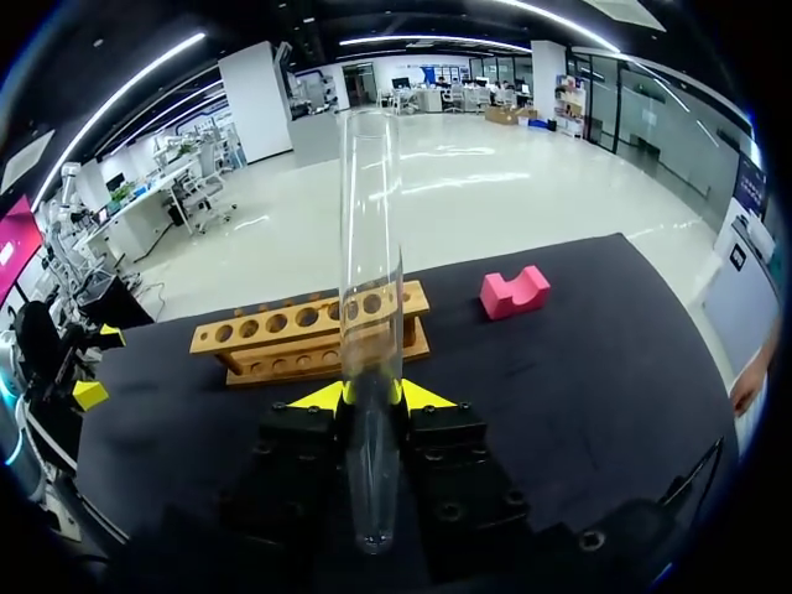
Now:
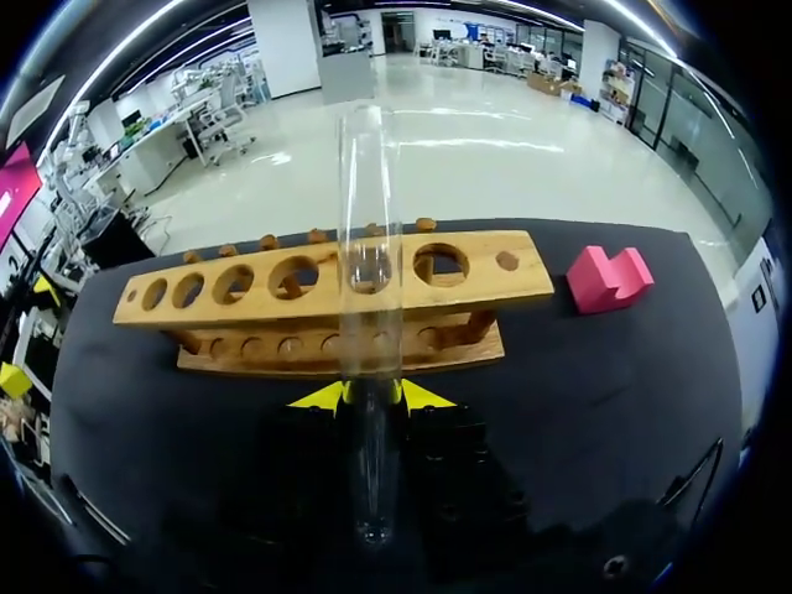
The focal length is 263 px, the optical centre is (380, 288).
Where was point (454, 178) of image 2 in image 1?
[425, 225]
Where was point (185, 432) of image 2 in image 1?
[233, 429]
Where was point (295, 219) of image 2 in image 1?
[283, 282]
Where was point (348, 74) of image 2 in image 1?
[317, 135]
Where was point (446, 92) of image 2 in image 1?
[410, 140]
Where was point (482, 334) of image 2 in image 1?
[412, 339]
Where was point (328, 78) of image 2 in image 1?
[298, 140]
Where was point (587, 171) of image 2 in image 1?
[550, 191]
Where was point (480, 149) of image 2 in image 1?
[446, 192]
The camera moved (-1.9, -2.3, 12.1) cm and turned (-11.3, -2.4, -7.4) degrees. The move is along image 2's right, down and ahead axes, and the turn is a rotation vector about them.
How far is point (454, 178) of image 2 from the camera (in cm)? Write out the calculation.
Match in image 1: (425, 225)
Lens distortion: too large to triangulate
Depth by eye ≈ 163.9 cm
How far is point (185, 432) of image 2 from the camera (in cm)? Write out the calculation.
Match in image 1: (233, 429)
Lens distortion: too large to triangulate
Depth by eye ≈ 13.3 cm
